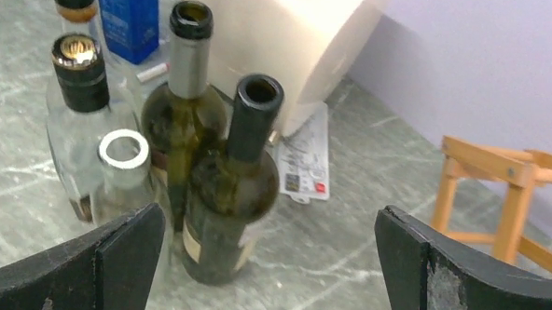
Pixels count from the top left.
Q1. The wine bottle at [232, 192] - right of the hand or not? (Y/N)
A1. N

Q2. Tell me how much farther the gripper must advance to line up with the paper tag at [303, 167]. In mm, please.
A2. Approximately 282 mm

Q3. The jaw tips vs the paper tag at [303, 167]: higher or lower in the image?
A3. Lower

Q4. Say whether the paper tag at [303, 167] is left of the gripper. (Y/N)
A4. N

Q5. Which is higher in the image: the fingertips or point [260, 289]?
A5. The fingertips

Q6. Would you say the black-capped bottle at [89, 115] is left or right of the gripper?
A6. Left

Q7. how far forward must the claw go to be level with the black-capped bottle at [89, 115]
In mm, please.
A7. Approximately 117 mm

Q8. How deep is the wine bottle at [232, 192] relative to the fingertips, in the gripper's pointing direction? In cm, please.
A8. Approximately 9.4 cm

